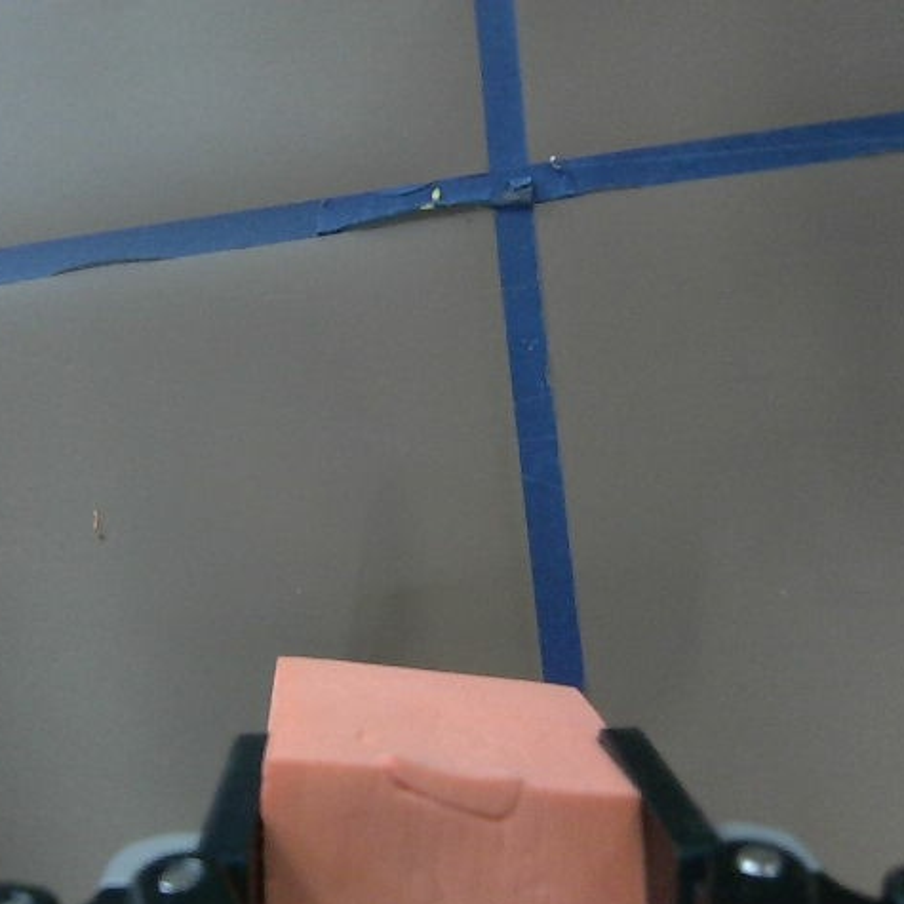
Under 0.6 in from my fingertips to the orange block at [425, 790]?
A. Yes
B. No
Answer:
B
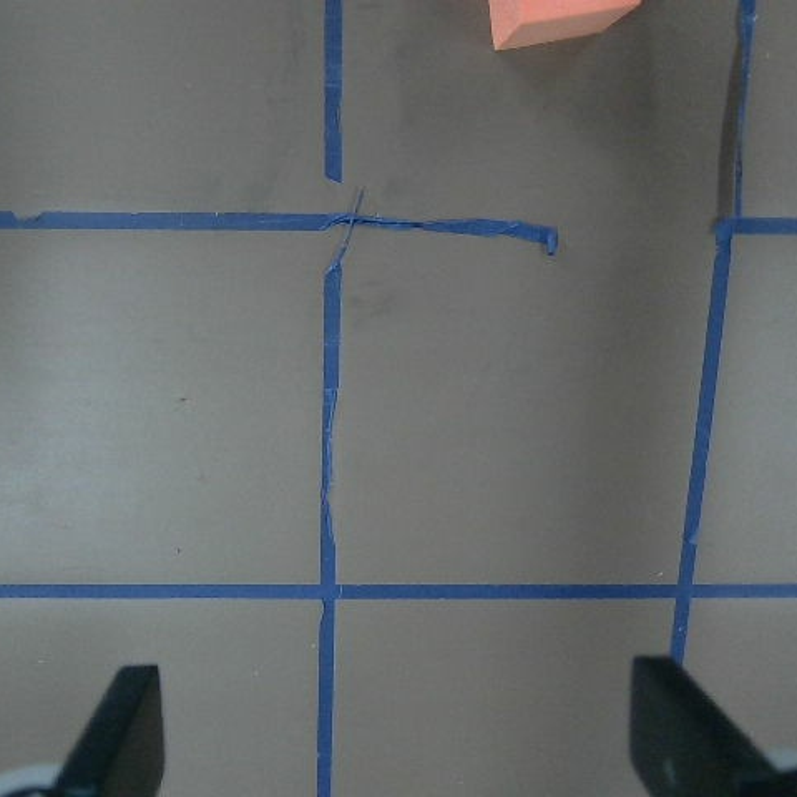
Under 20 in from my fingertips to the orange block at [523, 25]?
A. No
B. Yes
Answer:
B
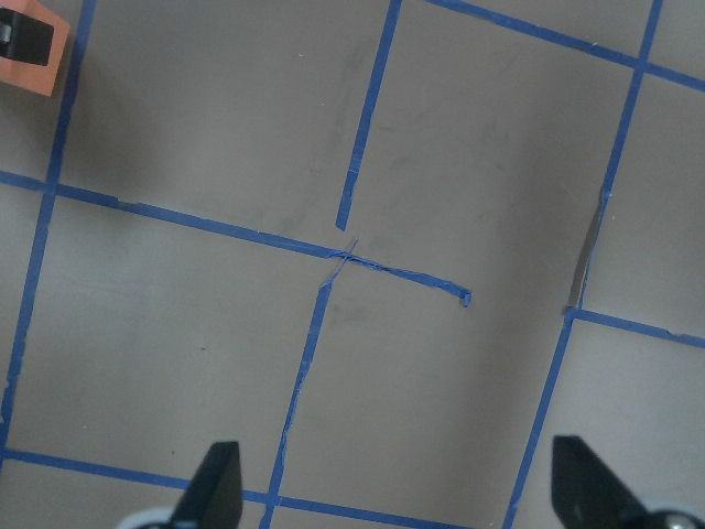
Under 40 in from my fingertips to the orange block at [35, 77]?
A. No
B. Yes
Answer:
B
